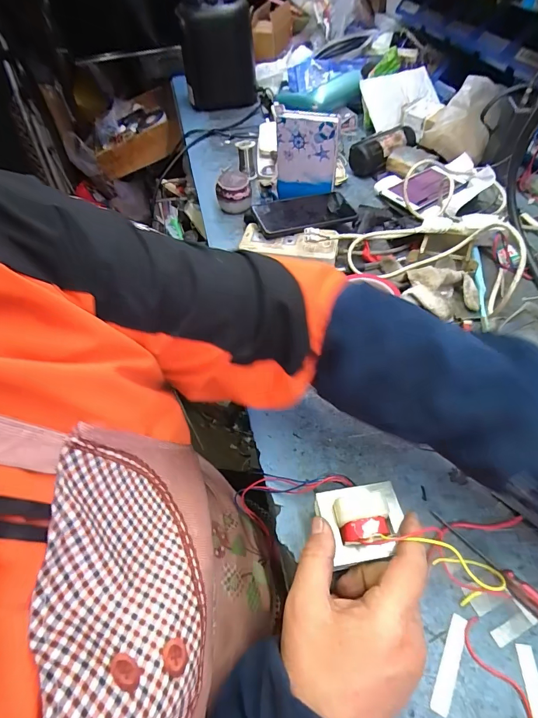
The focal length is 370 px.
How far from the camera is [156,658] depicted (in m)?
0.19

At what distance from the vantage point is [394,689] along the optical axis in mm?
222

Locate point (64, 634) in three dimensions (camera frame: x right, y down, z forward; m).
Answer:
(-0.094, 0.126, 0.167)

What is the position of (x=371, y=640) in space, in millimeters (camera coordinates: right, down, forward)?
(63, 172, 224)

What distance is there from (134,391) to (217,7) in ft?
2.98

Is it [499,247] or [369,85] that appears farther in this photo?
[369,85]

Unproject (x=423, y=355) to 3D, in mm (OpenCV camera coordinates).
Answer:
(107, -3, 252)

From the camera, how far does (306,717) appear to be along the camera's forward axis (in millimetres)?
214

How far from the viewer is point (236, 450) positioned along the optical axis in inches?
49.81

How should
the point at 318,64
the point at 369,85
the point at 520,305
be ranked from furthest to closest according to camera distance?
the point at 318,64, the point at 369,85, the point at 520,305

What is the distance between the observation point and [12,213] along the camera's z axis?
175 millimetres

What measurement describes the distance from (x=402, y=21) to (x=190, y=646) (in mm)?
1291

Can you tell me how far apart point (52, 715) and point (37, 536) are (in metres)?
0.07

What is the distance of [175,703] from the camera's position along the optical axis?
183mm

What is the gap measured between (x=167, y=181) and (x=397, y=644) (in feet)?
3.18

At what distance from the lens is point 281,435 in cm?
40.1

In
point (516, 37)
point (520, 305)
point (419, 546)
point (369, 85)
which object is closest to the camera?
point (419, 546)

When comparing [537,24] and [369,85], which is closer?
[537,24]

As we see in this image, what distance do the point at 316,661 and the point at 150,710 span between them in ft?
0.35

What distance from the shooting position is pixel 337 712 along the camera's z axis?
21.9 cm

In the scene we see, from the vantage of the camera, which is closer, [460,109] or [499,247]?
[499,247]

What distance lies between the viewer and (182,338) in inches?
9.66

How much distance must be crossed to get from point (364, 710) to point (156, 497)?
0.591 ft
